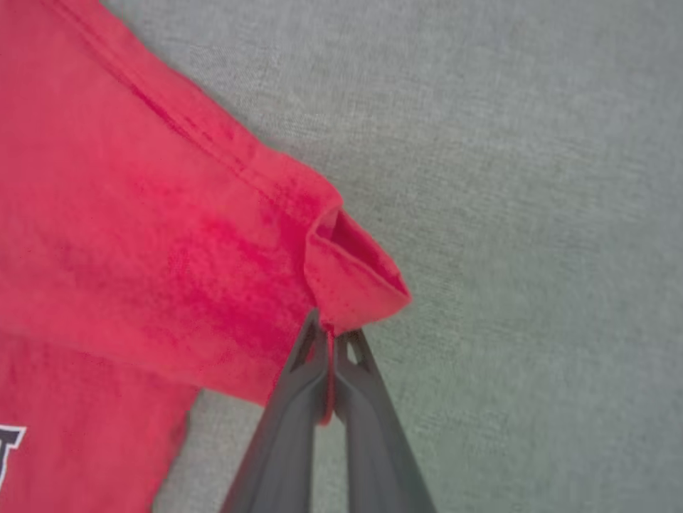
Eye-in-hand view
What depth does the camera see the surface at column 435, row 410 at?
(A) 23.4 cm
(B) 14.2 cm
B

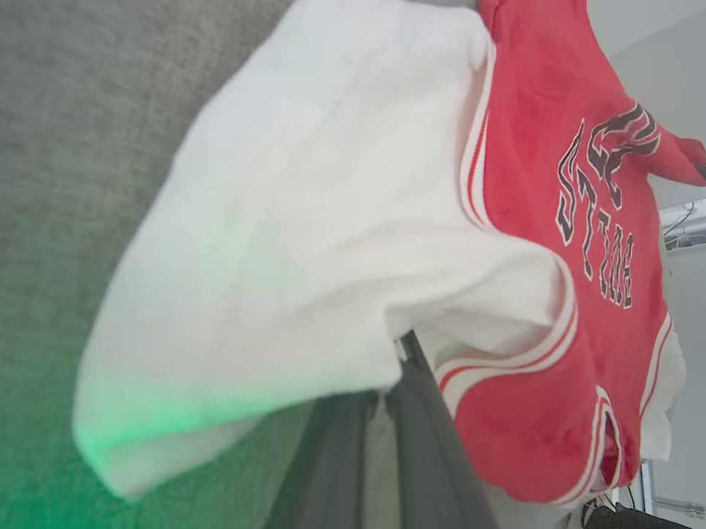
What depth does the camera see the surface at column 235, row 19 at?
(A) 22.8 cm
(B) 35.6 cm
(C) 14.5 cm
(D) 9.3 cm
D

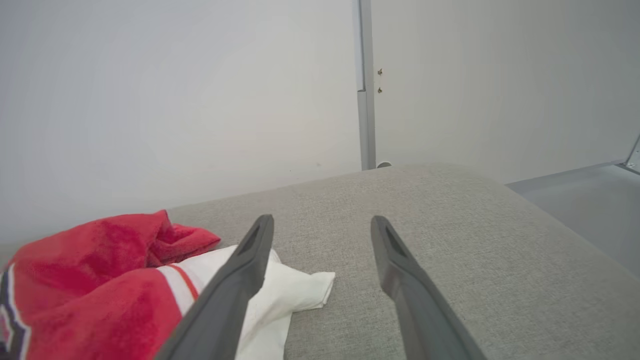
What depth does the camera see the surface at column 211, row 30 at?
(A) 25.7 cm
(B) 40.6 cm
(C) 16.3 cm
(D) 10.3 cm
B

